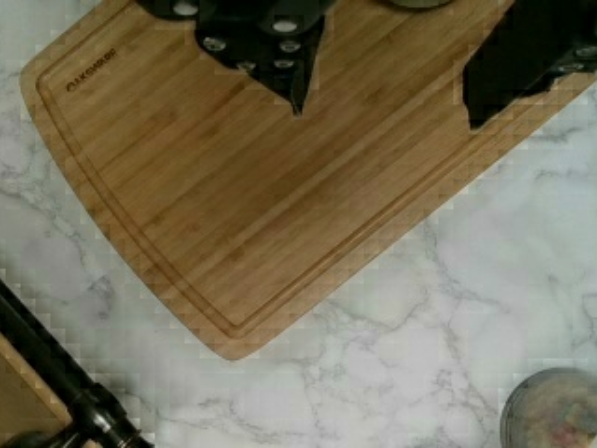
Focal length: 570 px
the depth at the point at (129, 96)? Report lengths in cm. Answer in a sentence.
I'd estimate 45.1 centimetres.
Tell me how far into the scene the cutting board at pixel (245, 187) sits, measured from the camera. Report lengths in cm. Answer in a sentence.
That's 44.0 centimetres.
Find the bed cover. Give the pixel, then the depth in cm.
I can't see the bed cover here.
